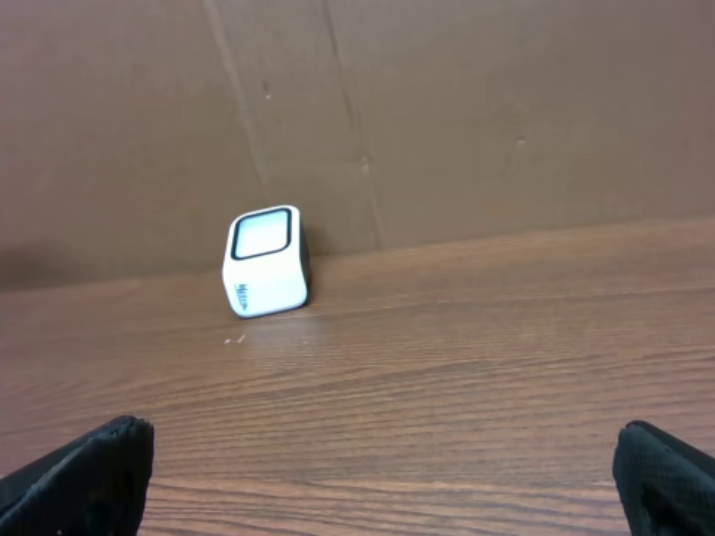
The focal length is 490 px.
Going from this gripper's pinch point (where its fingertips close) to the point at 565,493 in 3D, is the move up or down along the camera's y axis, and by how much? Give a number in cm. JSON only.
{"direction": "down", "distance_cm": 9.6}

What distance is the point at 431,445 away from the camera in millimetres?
329

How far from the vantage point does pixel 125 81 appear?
645 millimetres

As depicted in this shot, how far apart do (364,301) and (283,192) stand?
216 millimetres

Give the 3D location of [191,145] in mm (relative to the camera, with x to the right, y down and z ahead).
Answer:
(-223, -166, 664)

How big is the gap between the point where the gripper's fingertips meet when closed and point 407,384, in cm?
30.6

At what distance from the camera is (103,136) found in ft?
2.284

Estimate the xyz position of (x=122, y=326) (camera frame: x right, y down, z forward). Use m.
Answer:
(-0.294, 0.074, 0.624)

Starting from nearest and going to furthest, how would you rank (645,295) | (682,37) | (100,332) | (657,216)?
(645,295) < (682,37) < (657,216) < (100,332)

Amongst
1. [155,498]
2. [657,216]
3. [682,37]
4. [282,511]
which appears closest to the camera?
[282,511]

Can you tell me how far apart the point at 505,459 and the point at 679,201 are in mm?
410

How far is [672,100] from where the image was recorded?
487 mm

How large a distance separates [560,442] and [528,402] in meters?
0.041

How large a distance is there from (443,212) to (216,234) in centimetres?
33.5

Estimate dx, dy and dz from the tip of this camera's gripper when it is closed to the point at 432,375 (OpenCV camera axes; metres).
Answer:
(0.057, 0.054, 0.300)

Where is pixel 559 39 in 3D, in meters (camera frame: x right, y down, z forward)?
(0.211, -0.239, 0.489)

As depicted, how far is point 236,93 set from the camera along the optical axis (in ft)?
2.006

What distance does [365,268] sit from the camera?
0.611 meters

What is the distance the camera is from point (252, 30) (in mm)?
569

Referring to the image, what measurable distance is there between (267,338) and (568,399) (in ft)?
0.987

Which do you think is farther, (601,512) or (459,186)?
(459,186)

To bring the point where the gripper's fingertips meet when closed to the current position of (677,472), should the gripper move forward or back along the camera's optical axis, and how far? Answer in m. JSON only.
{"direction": "back", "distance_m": 0.023}

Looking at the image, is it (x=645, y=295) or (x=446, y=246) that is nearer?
(x=645, y=295)

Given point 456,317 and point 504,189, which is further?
point 504,189

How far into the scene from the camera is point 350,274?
0.608m

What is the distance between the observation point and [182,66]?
2.012ft
